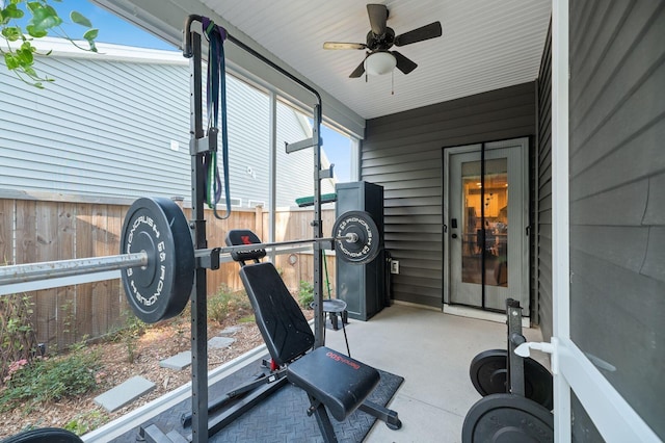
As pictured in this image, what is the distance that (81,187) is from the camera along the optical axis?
5.76ft

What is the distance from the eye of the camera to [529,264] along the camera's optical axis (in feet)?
10.8

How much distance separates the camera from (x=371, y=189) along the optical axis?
142 inches

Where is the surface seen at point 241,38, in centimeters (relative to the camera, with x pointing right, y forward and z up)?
(-86, 256, 173)

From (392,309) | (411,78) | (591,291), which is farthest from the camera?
(392,309)

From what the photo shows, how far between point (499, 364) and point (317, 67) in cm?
329

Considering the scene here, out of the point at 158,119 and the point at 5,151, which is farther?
the point at 158,119

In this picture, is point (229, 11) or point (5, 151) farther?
point (229, 11)

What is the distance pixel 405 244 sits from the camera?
13.6ft

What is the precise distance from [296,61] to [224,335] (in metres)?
3.01

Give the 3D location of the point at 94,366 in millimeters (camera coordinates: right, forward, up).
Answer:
(-1560, 1761, -948)

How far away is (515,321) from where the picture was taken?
1530 mm

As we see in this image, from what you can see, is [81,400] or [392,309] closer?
[81,400]

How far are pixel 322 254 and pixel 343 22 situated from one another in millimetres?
2081

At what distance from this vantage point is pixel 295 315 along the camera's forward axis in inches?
79.4

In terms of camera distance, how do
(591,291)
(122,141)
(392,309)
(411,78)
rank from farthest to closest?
(392,309) → (411,78) → (122,141) → (591,291)

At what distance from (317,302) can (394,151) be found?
9.51 feet

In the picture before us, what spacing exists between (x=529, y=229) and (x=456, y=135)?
1.53m

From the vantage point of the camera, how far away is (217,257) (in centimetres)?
129

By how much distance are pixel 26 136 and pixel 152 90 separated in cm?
96

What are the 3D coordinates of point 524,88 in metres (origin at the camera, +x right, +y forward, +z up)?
(2.37, 3.33, 1.64)

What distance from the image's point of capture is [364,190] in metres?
3.46

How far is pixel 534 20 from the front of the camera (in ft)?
7.81
